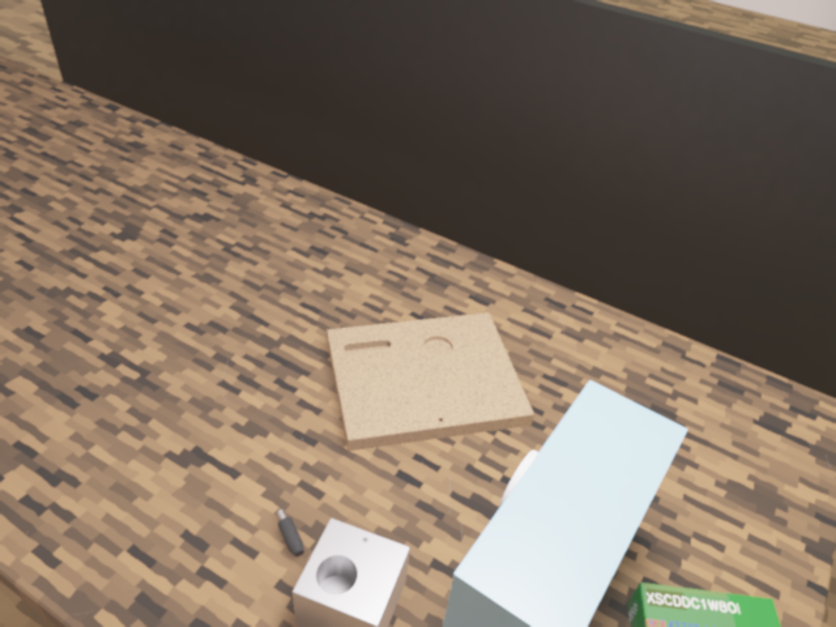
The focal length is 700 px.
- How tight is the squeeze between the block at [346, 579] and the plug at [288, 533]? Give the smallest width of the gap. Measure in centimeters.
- about 1.9 cm
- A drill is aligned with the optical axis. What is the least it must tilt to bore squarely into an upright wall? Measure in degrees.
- about 42°
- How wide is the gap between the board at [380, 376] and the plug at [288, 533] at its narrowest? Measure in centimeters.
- about 8.3 cm
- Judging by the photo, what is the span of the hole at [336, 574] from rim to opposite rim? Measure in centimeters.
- about 3.0 cm
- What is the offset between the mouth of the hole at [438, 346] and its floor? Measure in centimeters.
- about 0.5 cm
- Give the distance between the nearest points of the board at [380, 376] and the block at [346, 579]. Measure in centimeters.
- about 10.1 cm
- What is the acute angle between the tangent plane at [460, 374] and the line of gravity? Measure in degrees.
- about 90°
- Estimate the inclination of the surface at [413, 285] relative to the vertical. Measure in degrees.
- about 90°
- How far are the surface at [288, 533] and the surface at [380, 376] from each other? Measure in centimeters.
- about 18.3 cm
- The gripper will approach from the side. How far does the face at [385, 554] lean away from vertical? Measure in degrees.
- about 90°
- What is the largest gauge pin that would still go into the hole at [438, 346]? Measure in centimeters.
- about 3.0 cm
